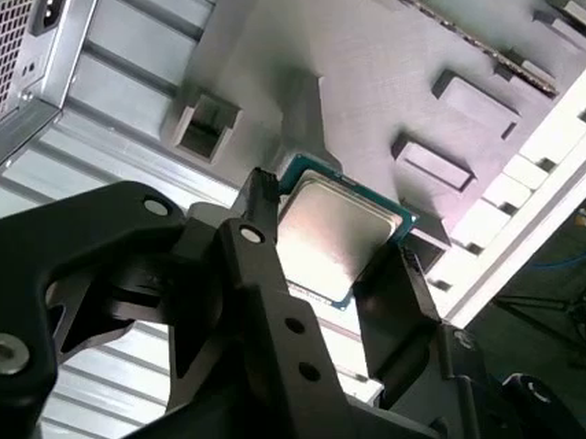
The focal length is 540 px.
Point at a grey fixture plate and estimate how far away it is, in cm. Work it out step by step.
Pixel: (293, 13)
Edges: (205, 28), (553, 104)
Size in the image = √((553 - 205)² + (104 - 28)²) = 356 px
Real size ≈ 22.5 cm
Depth = focal length · real size / size in the image = 540 · 22.5 / 356 = 34.1 cm
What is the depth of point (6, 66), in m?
0.27
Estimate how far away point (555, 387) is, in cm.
168.6
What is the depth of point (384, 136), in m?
0.36
